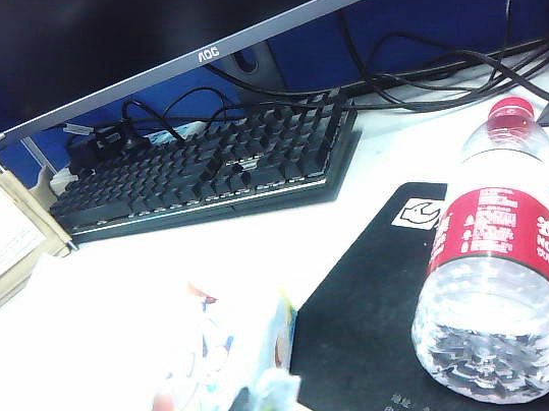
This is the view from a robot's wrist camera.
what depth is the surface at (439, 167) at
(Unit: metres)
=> 0.380
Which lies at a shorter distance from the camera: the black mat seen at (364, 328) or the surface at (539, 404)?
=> surface at (539, 404)
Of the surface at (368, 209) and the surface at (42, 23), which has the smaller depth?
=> surface at (368, 209)
